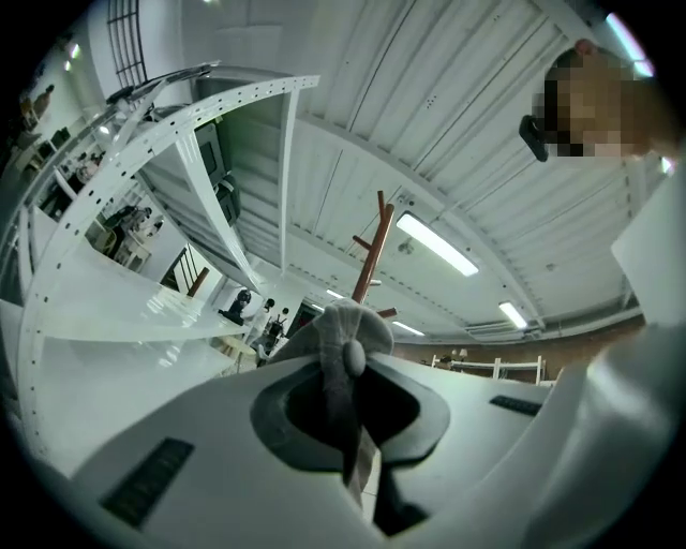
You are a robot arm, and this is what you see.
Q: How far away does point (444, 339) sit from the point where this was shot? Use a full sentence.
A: Point (444, 339) has a depth from the camera of 4294 millimeters.
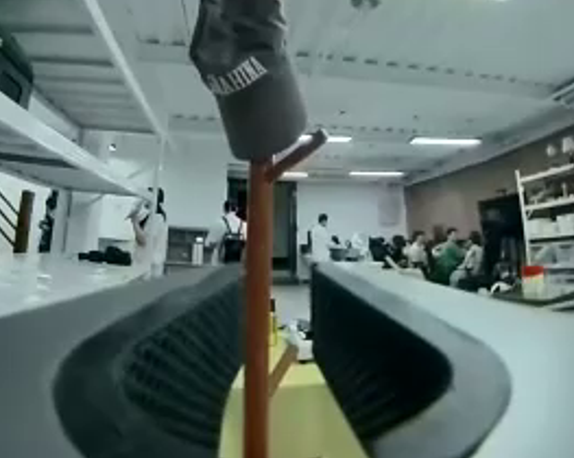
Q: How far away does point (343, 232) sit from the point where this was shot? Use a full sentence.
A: Point (343, 232) has a depth from the camera of 5375 millimeters.
